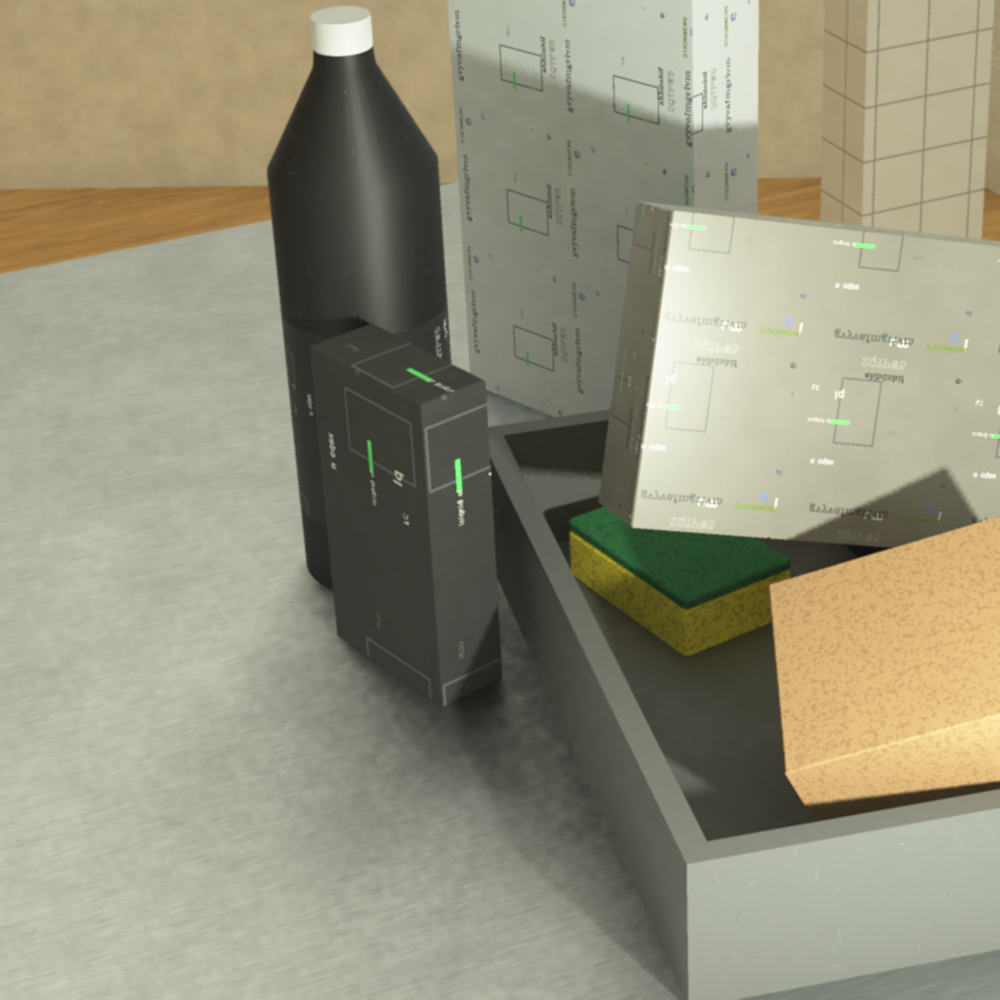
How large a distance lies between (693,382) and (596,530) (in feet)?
0.581

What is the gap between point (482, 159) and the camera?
1.429 metres

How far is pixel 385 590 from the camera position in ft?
3.944

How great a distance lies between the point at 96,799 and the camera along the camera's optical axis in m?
1.143

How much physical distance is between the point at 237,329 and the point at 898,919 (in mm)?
761

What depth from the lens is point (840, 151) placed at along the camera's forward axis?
2.474 meters

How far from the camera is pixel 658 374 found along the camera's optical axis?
1.109 m

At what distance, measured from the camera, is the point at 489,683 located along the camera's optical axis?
1212 millimetres

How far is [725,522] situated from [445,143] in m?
3.049

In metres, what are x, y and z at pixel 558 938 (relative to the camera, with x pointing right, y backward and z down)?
(0.025, -1.036, 0.191)

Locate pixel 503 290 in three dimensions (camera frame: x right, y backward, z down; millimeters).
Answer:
(2, -1461, -128)

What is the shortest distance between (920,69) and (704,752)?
1.421m

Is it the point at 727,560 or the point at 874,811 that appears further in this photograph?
the point at 727,560

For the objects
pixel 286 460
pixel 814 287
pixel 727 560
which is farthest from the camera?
pixel 286 460

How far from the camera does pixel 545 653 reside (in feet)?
3.923

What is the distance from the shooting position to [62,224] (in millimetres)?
4058

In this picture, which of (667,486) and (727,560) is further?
(727,560)
